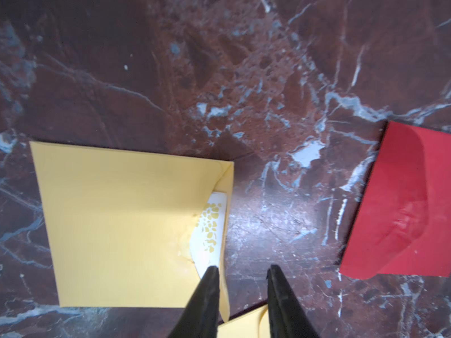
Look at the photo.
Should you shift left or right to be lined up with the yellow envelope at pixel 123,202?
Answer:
left
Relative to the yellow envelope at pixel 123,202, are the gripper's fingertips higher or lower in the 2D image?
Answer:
lower
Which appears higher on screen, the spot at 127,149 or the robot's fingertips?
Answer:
the spot at 127,149
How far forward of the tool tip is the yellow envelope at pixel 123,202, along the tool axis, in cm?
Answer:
about 3.4 centimetres
